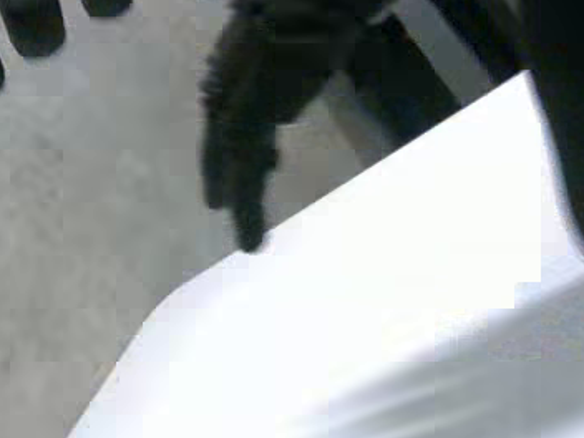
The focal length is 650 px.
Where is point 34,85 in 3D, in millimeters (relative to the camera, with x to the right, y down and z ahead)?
(-374, -194, 914)

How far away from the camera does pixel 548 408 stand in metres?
0.275

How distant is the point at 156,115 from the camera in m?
1.103

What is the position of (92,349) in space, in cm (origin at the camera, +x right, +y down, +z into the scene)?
(-25.0, 16.3, 79.0)

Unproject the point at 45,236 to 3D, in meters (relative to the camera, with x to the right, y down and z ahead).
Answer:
(-0.319, 0.023, 0.815)

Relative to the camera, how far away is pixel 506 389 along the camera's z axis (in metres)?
0.300

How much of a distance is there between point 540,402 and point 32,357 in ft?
1.967

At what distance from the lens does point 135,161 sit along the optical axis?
1007mm

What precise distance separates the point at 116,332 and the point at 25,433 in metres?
0.189

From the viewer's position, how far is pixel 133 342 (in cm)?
83.1

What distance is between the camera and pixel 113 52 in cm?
108.6

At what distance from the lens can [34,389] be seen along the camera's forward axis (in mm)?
703

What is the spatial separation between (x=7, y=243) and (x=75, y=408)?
0.218 m

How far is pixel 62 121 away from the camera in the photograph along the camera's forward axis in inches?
36.41

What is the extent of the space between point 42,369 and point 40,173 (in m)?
0.274

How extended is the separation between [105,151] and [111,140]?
0.029 metres

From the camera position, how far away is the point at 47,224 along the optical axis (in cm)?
82.3
